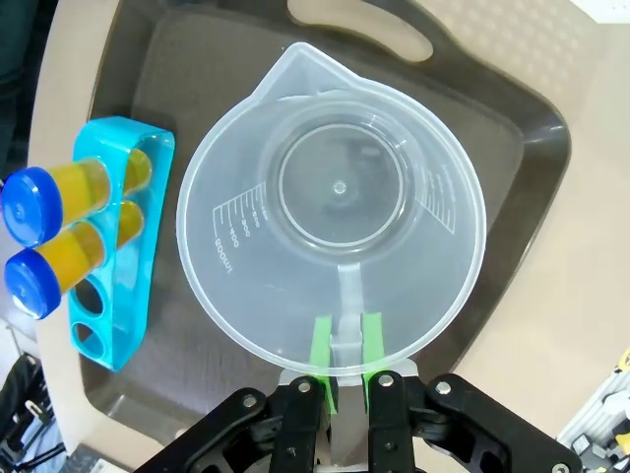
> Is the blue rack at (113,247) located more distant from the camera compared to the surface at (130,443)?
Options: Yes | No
No
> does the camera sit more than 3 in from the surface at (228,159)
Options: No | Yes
Yes
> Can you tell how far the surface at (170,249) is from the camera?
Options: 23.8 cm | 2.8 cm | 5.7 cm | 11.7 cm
23.8 cm
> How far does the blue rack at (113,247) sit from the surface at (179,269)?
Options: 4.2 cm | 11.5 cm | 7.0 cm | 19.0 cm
7.0 cm
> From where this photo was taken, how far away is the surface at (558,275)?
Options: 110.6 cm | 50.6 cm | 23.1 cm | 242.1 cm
23.1 cm
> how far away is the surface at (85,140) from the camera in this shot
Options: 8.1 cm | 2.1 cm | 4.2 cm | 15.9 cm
15.9 cm
